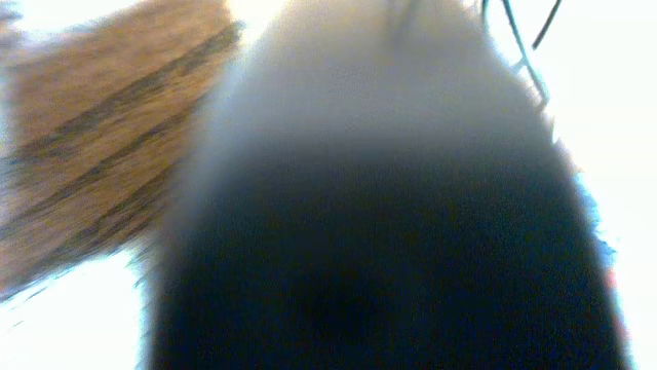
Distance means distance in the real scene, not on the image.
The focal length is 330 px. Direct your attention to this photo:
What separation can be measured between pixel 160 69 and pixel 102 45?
0.012 meters

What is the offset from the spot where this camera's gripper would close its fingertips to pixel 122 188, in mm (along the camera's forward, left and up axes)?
(-16, 49, 33)

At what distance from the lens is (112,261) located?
8.2 centimetres

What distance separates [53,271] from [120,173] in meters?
0.026

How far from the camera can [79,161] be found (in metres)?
0.072

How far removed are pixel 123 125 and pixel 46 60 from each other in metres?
0.018

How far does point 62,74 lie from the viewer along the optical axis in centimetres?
6.6

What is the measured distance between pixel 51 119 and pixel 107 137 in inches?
0.40

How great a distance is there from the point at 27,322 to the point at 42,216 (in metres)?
0.024

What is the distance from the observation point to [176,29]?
0.078m

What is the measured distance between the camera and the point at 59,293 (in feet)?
0.247

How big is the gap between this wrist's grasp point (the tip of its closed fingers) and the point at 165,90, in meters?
0.070

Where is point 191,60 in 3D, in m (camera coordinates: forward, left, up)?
(0.083, 0.034, 0.031)

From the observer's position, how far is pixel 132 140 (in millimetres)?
78

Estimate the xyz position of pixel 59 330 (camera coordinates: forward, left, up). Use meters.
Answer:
(0.077, 0.063, -0.034)

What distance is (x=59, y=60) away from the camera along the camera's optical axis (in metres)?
0.065

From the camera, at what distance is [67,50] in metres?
0.065

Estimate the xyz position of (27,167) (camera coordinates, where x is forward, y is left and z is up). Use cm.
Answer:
(6.6, 6.0, 0.4)

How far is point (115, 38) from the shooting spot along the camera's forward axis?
70 mm
